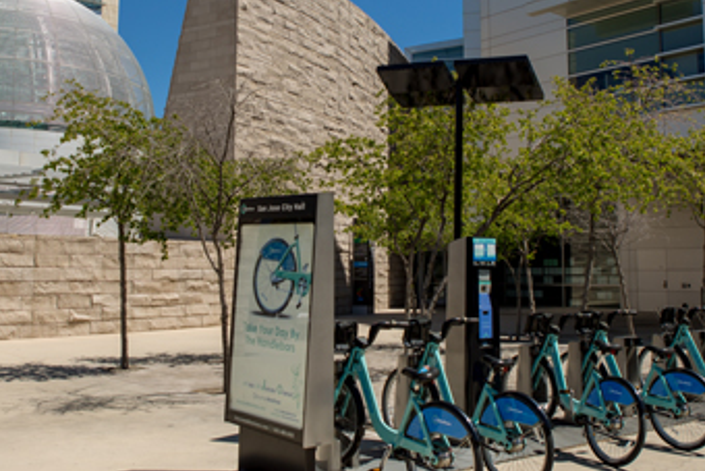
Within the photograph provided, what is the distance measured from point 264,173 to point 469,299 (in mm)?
6108

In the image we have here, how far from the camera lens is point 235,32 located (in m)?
22.7

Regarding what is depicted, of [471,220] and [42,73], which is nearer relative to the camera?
[471,220]

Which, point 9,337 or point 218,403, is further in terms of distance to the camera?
point 9,337

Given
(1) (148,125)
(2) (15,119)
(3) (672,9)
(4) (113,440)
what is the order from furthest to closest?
(2) (15,119) → (3) (672,9) → (1) (148,125) → (4) (113,440)

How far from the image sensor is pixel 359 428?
21.0 ft

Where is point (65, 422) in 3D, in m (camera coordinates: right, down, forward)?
(-2.99, 1.93, 8.47)

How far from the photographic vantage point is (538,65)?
84.8 ft

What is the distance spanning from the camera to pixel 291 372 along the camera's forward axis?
5.65 metres

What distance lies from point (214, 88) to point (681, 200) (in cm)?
1188

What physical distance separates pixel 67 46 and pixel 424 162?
3672 cm

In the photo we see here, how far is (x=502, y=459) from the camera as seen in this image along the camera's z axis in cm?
654

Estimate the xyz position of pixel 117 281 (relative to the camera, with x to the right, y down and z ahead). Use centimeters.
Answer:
(-549, 104, 1867)

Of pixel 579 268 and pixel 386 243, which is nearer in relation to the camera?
pixel 386 243

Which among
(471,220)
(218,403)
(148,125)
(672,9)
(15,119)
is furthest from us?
(15,119)

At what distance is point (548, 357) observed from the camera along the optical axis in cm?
764

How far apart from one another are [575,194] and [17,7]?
41.0 m

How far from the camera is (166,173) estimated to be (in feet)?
34.6

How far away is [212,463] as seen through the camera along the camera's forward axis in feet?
22.1

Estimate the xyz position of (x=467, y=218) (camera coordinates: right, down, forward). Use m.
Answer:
(2.16, -0.32, 14.79)

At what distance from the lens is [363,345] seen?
20.5 feet

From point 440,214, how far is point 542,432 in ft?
18.4

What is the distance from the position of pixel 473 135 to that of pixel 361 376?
5682 mm
